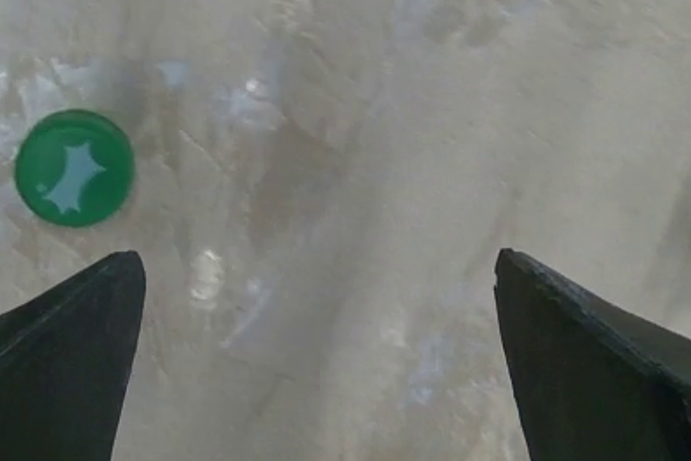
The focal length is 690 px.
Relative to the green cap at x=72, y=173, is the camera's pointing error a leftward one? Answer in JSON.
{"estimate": "no"}

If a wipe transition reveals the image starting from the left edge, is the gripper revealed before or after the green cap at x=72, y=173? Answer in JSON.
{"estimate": "after"}

